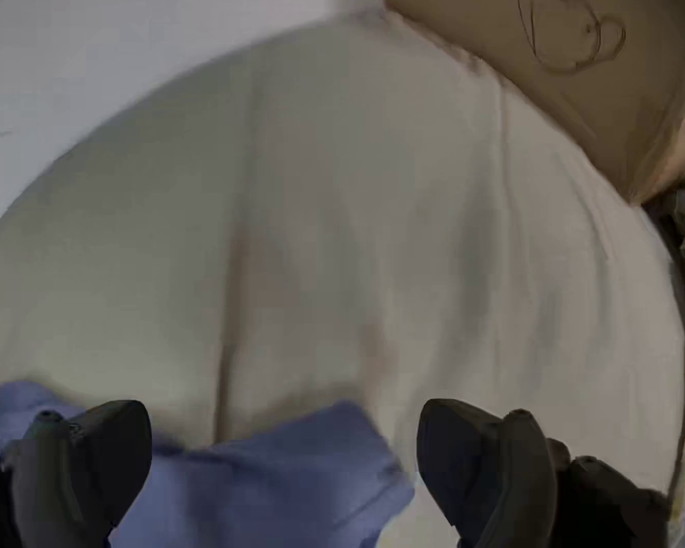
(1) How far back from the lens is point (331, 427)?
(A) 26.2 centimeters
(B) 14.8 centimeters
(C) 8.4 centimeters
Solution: (B) 14.8 centimeters
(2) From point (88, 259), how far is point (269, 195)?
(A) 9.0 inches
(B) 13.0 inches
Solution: (A) 9.0 inches
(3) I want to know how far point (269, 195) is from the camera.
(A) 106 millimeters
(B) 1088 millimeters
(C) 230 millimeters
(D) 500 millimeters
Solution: (C) 230 millimeters
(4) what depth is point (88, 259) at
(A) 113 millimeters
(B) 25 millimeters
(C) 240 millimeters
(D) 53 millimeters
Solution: (C) 240 millimeters
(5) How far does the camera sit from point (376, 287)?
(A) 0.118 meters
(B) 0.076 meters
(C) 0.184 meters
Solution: (C) 0.184 meters
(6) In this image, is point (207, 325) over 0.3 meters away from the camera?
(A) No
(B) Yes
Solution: (A) No
